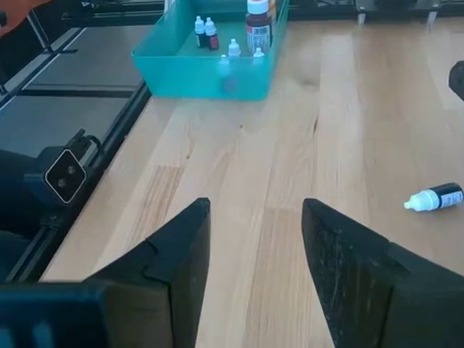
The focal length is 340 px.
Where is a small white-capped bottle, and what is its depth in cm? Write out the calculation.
Position in the image: (440, 197)
Endpoints: (405, 204), (463, 191)
Apparent size = sqrt((463 - 405)**2 + (204 - 191)**2) = 59 px
Actual size ~ 5.0 cm
Depth = focal length * actual size / apparent size = 340 * 5.0 / 59 = 28.8 cm
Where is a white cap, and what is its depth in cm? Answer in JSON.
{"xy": [233, 45], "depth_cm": 46.4}
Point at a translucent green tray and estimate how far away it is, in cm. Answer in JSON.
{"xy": [182, 70], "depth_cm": 42.9}
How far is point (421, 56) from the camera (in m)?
0.47
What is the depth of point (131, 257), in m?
0.07
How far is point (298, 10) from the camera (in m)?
0.58
